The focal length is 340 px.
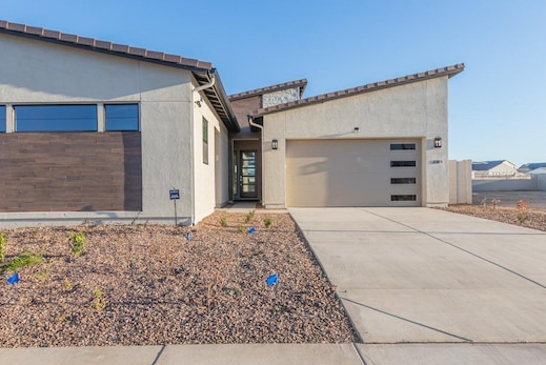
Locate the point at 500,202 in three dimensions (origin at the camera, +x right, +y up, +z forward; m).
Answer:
(10.25, -0.89, 15.99)

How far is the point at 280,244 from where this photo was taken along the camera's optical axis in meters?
6.30

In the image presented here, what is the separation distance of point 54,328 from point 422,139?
12121 millimetres

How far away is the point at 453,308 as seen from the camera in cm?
362

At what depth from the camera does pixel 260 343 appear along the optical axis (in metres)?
2.89

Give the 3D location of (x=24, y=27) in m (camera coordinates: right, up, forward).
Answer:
(-5.36, 3.34, 7.15)

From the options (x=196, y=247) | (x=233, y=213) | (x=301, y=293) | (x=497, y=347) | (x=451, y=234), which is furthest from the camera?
(x=233, y=213)

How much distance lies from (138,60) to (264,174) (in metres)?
5.78

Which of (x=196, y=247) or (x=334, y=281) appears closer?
(x=334, y=281)

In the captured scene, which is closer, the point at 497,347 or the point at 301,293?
the point at 497,347

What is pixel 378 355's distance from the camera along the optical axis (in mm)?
2756

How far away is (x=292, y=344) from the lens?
2.88 meters

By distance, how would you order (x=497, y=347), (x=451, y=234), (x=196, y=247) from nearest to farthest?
1. (x=497, y=347)
2. (x=196, y=247)
3. (x=451, y=234)

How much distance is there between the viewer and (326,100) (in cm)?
1187

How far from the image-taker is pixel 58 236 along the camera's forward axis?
6.65m

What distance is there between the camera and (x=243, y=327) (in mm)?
3134

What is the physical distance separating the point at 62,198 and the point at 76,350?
586cm

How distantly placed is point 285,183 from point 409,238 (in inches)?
231

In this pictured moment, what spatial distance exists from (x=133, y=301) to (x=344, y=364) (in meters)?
2.29

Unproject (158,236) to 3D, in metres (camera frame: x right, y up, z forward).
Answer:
(-2.29, -1.07, 6.78)

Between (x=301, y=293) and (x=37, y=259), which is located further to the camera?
(x=37, y=259)

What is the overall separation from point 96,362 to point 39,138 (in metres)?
6.72

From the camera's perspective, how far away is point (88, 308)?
136 inches
